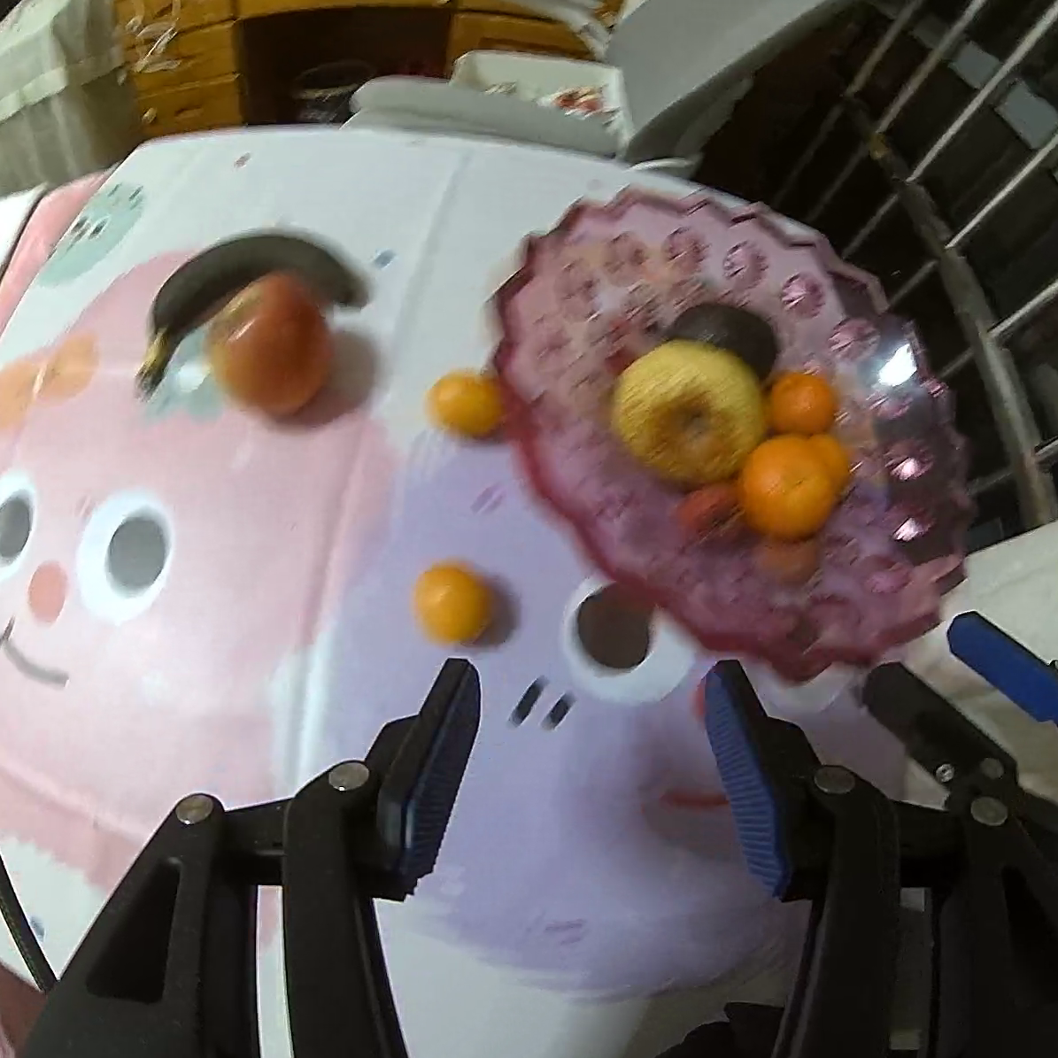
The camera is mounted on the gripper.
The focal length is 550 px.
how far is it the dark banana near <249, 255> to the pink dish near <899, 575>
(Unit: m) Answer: ~0.399 m
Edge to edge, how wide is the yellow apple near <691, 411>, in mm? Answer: ~66 mm
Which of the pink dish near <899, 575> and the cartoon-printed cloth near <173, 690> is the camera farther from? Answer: the pink dish
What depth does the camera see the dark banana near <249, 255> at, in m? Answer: ~0.241 m
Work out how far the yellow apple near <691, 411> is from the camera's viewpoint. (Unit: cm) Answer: ~22.8 cm
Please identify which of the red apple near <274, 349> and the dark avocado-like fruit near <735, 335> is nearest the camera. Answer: the red apple
